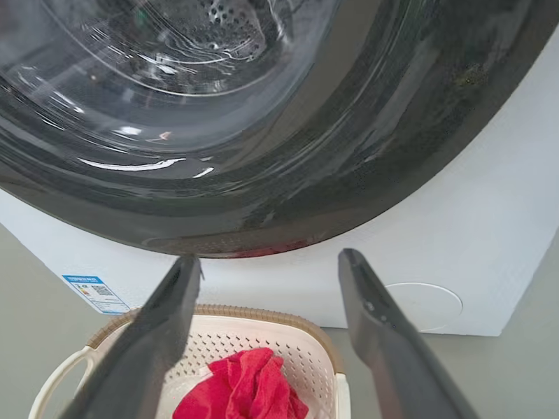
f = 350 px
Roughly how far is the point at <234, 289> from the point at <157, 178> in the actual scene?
0.187 meters
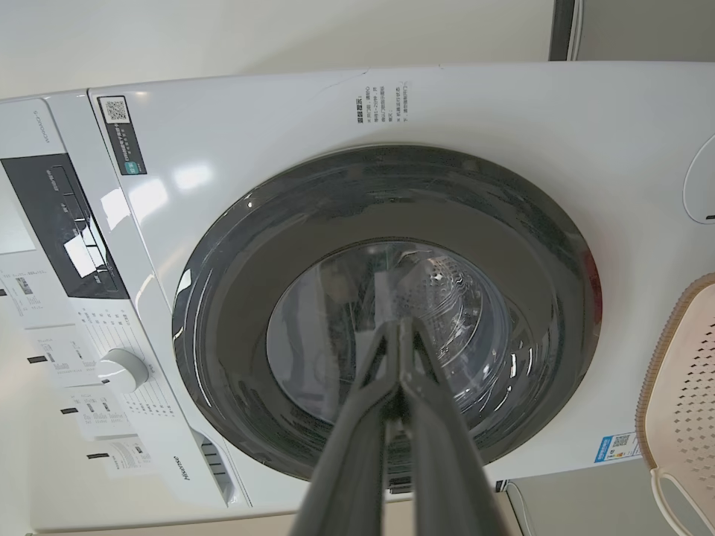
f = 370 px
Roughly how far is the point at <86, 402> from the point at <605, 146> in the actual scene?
0.764 meters
